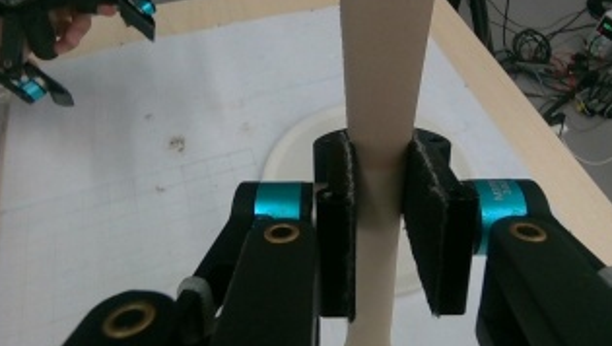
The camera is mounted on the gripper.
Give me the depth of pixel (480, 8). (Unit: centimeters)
Around 131.9 centimeters.
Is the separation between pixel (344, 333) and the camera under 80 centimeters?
Yes.
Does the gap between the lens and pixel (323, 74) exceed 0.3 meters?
Yes.
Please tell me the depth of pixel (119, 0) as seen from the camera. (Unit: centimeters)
Around 38.4 centimeters.
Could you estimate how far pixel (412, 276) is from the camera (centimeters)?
Around 35.2 centimeters.
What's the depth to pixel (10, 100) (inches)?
Around 19.5 inches.
